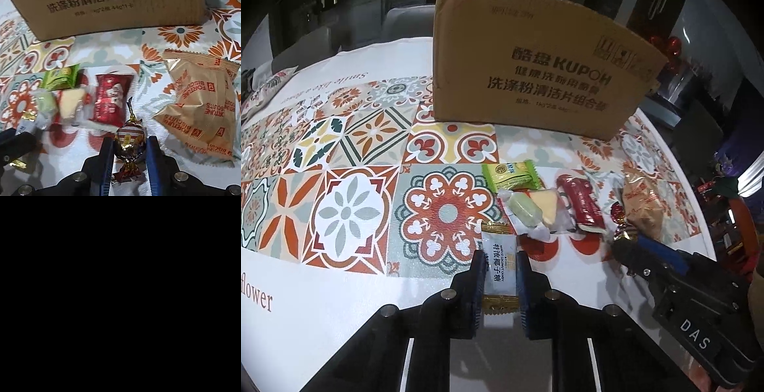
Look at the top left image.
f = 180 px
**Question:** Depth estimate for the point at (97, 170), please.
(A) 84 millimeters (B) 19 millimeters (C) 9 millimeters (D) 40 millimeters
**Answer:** (A) 84 millimeters

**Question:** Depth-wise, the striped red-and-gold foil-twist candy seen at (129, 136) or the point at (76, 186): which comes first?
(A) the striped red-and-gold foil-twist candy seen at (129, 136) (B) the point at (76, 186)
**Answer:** (B) the point at (76, 186)

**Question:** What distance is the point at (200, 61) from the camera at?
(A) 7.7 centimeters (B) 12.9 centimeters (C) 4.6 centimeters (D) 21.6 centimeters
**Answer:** (B) 12.9 centimeters

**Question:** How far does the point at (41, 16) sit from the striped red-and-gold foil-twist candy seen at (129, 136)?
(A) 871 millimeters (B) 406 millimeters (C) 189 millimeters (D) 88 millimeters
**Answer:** (C) 189 millimeters

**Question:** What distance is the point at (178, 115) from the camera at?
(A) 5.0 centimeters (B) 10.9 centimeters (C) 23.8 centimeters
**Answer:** (B) 10.9 centimeters

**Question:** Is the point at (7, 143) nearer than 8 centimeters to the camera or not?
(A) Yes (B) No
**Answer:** (B) No

